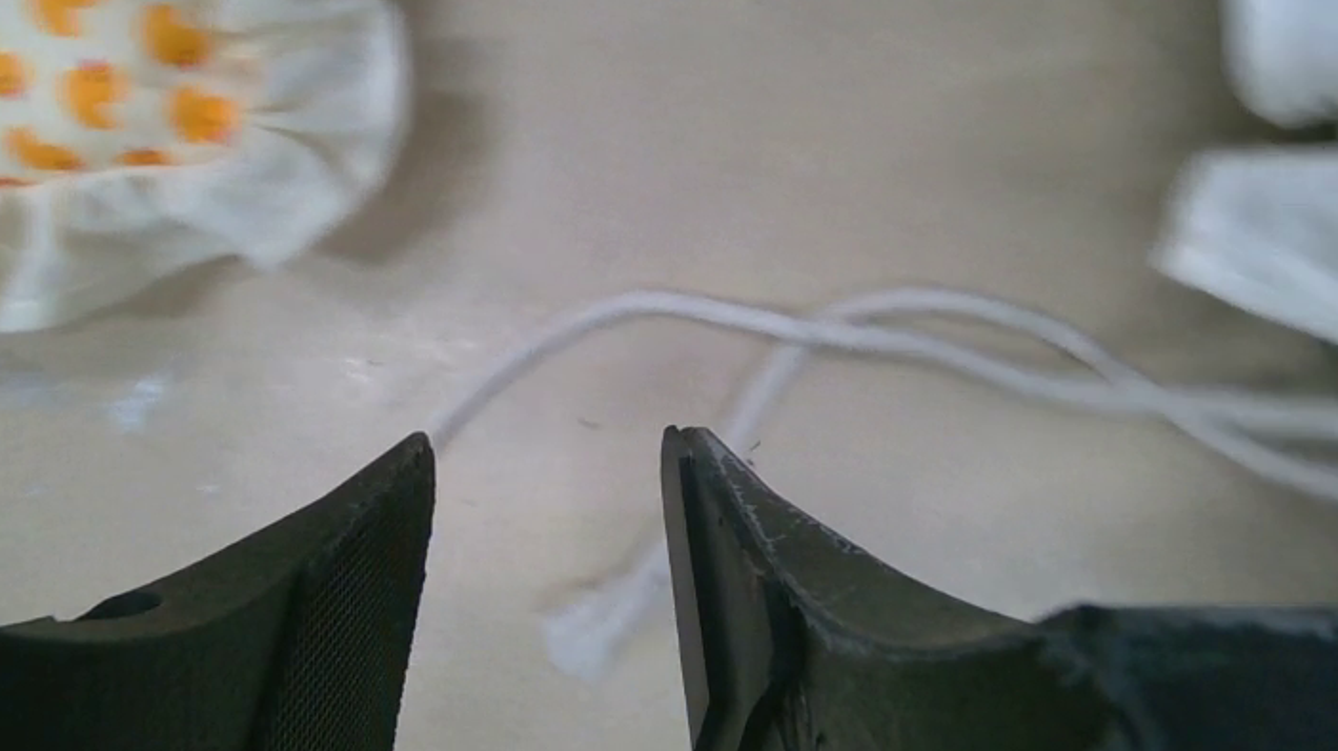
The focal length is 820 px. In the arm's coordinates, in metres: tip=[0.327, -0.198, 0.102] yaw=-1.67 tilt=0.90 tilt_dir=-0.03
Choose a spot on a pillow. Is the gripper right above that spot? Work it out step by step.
Pillow: at (84, 113)
Going straight down, the gripper lands at: (602, 409)
Error right in the image ≈ -0.117 m
Error up in the image ≈ 0.072 m
Image right, in the arm's axes = (cos(yaw), sin(yaw)) = (cos(-1.67), sin(-1.67)) = (-0.099, -0.995)
Image up, in the arm's axes = (-sin(yaw), cos(yaw)) = (0.995, -0.099)
Move = error right × image right + error up × image up = -0.117 × (-0.099, -0.995) + 0.072 × (0.995, -0.099) = (0.083, 0.109) m
New position = tip + move = (0.327, -0.198) + (0.083, 0.109) = (0.410, -0.089) m
Length of the move = √(0.083² + 0.109²) = 0.137 m
Lined up (within 0.02 m)? 0.137 ≥ 0.02, so no
